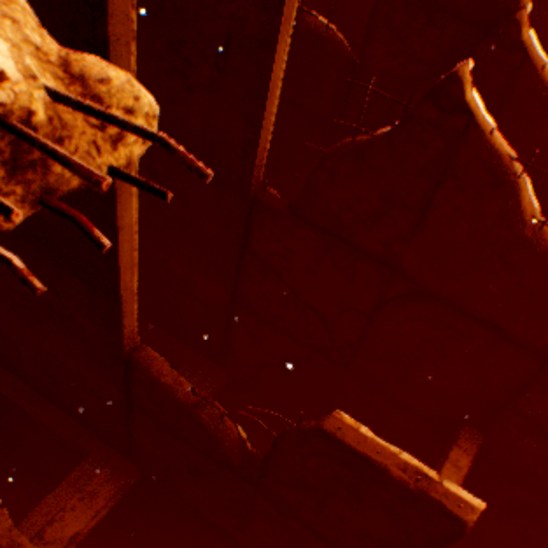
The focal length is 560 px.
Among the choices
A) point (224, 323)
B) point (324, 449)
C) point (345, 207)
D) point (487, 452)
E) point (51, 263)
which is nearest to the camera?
point (324, 449)

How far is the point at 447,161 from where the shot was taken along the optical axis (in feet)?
24.0

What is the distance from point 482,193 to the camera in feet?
23.9

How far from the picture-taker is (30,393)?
11.2 meters

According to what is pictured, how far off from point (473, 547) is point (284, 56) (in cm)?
980

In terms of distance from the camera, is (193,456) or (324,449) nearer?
(324,449)

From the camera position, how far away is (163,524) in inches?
458

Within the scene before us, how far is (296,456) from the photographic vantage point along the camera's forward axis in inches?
281

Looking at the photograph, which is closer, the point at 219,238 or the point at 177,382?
the point at 177,382

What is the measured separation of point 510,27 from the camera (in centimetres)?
850

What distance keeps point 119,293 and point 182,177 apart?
330 centimetres

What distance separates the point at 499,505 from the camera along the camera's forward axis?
992cm

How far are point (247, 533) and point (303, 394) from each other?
3106 mm

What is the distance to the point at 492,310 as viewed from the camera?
7.98 metres

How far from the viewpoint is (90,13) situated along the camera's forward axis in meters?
5.06

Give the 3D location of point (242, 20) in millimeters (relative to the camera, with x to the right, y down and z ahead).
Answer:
(-423, -3156, 7842)

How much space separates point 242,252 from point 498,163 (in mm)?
4727

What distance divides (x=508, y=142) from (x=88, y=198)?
6.47 metres

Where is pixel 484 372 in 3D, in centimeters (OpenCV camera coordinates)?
(323, 157, 862)

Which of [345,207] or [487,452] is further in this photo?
[487,452]

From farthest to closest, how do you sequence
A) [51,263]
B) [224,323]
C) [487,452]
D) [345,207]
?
[224,323] > [487,452] > [345,207] > [51,263]

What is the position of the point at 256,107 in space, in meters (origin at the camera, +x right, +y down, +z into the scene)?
(-0.26, -2.25, 8.40)

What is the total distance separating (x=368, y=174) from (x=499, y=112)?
266cm
